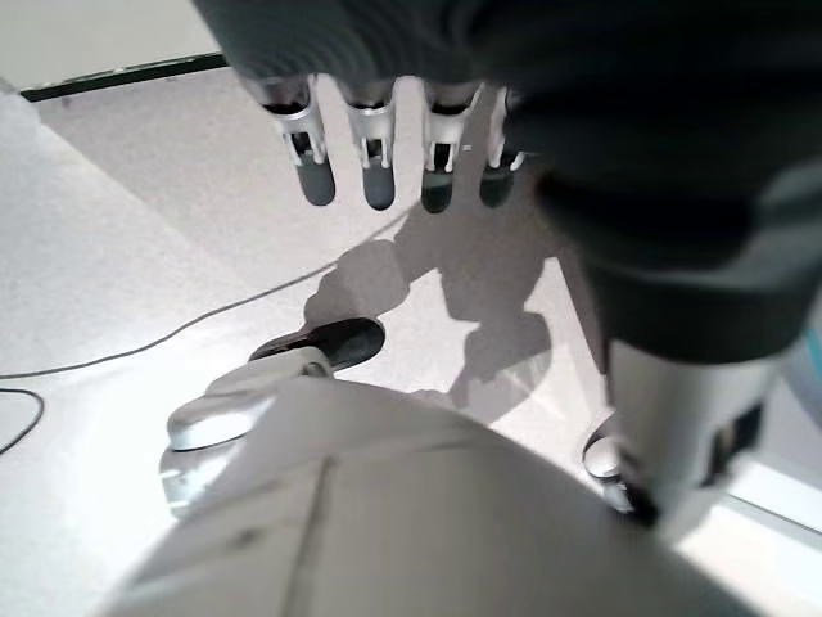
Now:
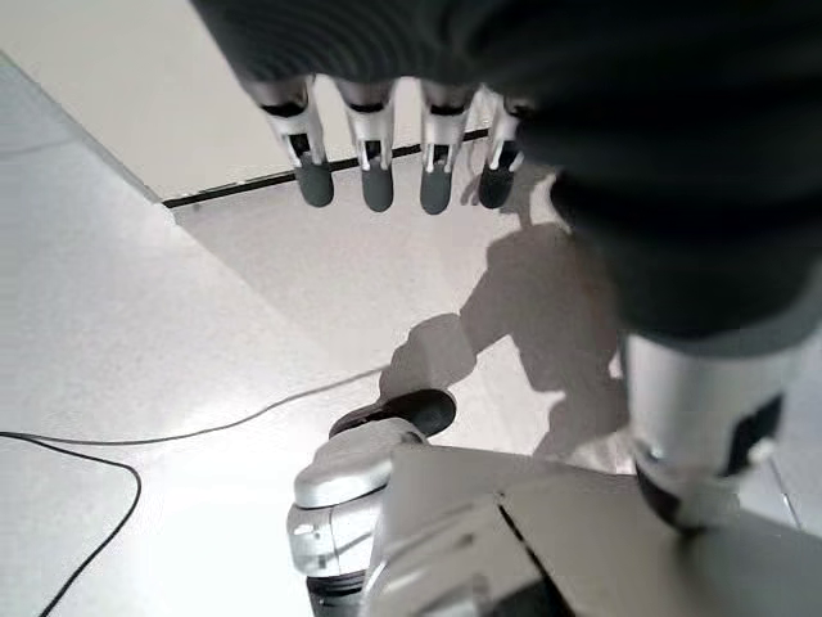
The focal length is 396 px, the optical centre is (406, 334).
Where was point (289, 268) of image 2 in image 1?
[190, 180]
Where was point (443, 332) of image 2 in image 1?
[375, 259]
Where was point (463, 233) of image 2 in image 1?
[391, 147]
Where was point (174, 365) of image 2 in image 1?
[58, 294]
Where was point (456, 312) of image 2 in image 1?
[390, 239]
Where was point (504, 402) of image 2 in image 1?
[433, 332]
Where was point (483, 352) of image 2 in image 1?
[416, 281]
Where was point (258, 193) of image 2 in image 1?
[142, 87]
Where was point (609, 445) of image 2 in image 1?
[531, 369]
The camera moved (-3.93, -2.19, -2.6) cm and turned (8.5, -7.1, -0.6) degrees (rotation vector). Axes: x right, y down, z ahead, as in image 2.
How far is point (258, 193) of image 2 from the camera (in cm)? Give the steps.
In image 1: (142, 87)
Lens distortion: too large to triangulate
Depth ≈ 71.4 cm
